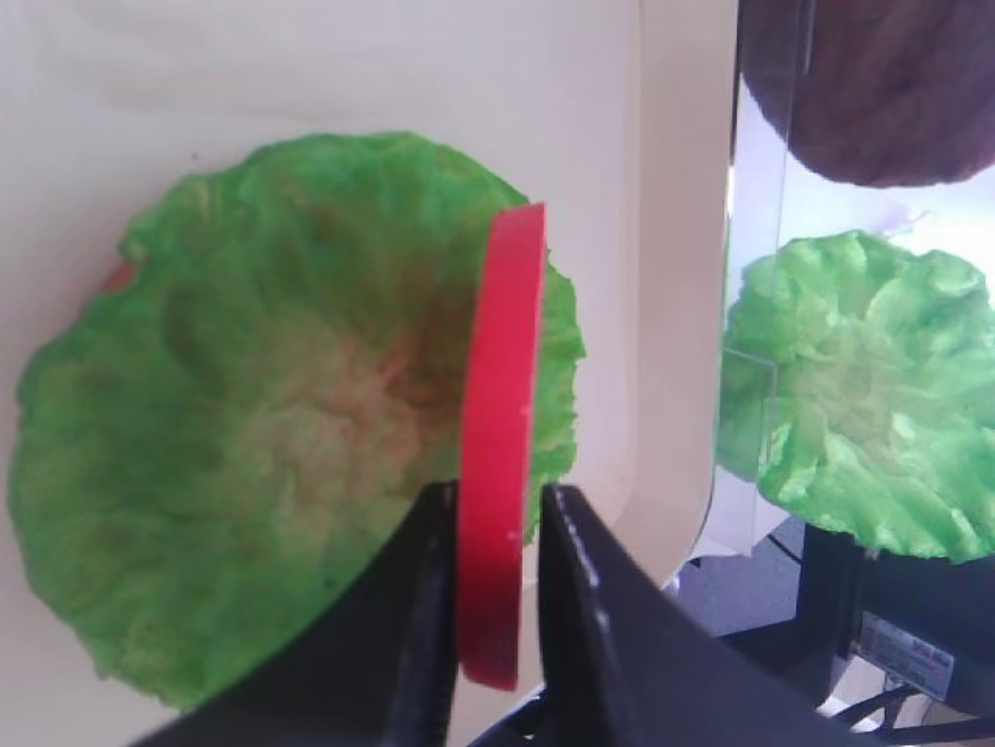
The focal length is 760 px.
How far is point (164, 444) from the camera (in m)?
0.13
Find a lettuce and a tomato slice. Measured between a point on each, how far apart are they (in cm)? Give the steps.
Lettuce: pixel (266, 452), depth ≈ 14.2 cm
Tomato slice: pixel (501, 469), depth ≈ 9.1 cm
Difference across the image ≈ 4.4 cm
Depth difference = 14.2 − 9.1 = 5.1 cm
Straight-line distance = √(difference across the image² + depth difference²) = √(4.4² + 5.1²) = 6.7 cm
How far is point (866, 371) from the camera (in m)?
0.25
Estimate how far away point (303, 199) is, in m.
0.13
